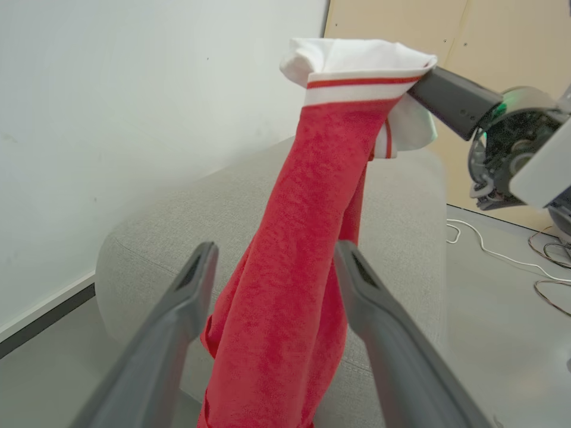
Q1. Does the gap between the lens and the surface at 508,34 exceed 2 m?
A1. No

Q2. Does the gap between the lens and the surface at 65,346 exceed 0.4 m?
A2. Yes

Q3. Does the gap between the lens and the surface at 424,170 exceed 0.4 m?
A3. Yes

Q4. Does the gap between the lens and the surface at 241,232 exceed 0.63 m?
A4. No

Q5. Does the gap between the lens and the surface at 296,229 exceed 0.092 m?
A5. Yes

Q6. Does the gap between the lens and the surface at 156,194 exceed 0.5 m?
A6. Yes

